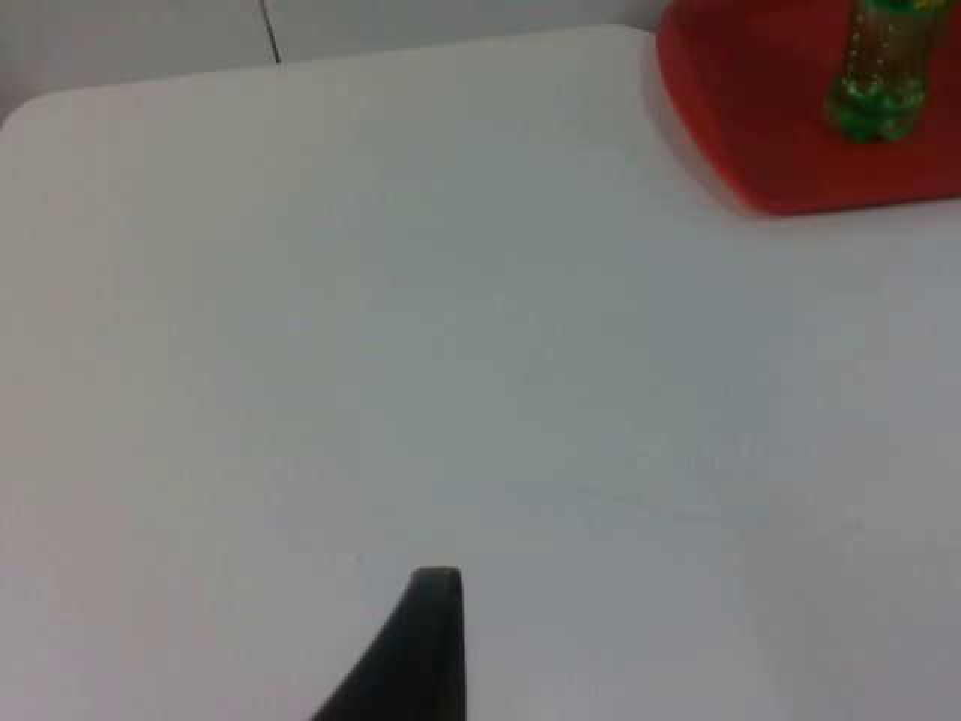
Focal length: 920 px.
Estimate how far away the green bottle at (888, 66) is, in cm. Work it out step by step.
Physical span ≈ 5.5 cm
Endpoints: (844, 55), (928, 77)
Apparent span = √((928 - 844)² + (77 - 55)²) = 87 px
Distance = focal length × physical span / apparent span = 920 × 5.5 / 87 = 58.2 cm
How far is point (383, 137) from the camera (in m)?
0.67
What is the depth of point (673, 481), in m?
0.47
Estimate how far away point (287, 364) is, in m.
0.53
